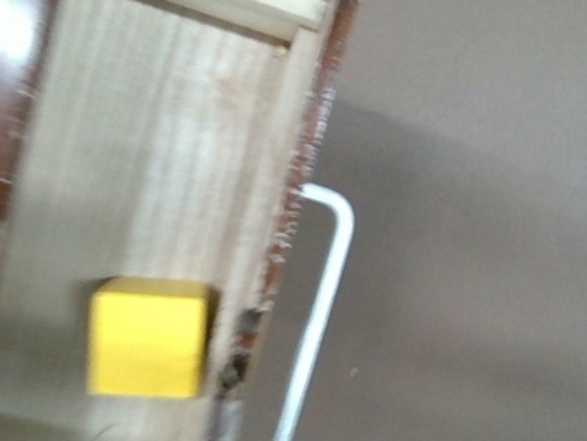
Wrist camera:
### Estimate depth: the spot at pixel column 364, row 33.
Its depth is about 45.0 centimeters.

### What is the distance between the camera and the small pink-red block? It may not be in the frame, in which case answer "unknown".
unknown

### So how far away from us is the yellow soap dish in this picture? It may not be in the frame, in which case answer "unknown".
unknown

